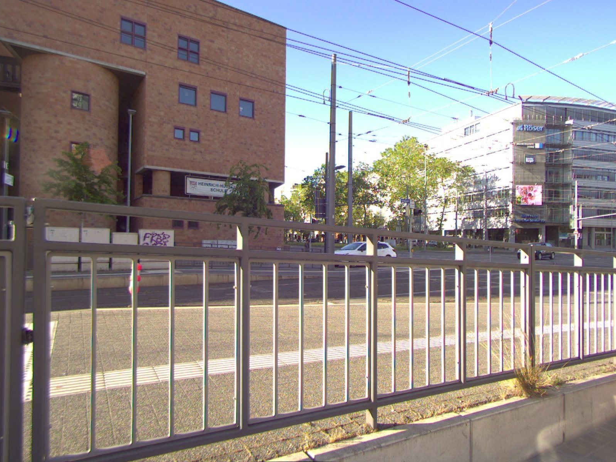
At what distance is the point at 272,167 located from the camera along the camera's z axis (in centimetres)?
3399

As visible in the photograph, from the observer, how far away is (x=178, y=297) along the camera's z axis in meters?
8.28

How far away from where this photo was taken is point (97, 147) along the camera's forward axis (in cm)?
2628

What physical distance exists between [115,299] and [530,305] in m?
8.34

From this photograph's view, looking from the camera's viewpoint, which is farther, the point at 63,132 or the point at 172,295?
the point at 63,132

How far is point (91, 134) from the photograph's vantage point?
25.9 m

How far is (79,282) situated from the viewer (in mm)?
9643

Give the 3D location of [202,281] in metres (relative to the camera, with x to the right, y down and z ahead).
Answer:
(-3.18, 1.46, 11.29)

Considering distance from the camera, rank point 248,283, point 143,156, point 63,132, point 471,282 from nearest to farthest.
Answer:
point 248,283
point 471,282
point 63,132
point 143,156

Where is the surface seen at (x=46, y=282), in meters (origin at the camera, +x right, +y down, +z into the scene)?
(-6.49, 1.22, 9.22)

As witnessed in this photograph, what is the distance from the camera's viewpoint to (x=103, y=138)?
87.8ft

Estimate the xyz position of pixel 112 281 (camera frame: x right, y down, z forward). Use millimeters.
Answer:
(-5267, 1305, 10057)

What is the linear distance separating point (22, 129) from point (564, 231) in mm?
79265

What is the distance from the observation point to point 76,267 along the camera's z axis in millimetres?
12094

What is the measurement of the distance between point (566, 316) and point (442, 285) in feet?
18.0

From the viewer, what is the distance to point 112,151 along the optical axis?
2777 centimetres

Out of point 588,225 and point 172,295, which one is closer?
point 172,295

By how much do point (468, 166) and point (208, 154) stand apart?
46423mm

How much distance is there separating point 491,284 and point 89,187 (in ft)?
68.2

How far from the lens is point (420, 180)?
64.5 metres

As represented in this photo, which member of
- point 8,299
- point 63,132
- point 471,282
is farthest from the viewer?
point 63,132

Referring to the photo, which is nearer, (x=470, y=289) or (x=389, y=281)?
(x=470, y=289)

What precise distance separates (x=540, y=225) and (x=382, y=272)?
6422 cm
